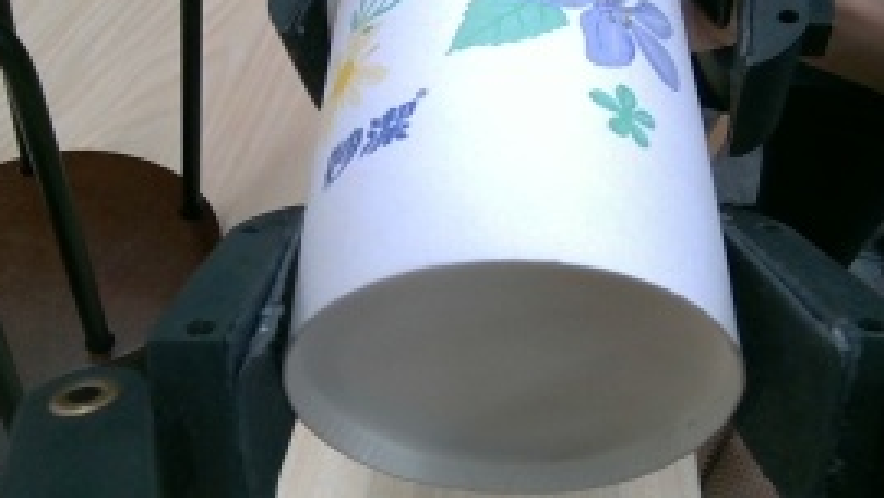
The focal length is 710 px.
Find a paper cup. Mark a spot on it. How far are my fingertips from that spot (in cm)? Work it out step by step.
Where the fingertips would meet: pixel (500, 254), depth ≈ 11.2 cm
Paper cup: pixel (515, 352), depth ≈ 7.1 cm
Ahead = object depth − fingertip depth = 7.1 − 11.2 = -4.1 cm
Right of the fingertips ≈ -0.2 cm
Down from the fingertips ≈ 0.7 cm
Distance = √(ahead² + right² + down²) = √((-4.1)² + (-0.2)² + 0.7²) = 4.2 cm
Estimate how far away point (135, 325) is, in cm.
22.8
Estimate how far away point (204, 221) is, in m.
0.27
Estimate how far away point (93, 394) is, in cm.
6.2
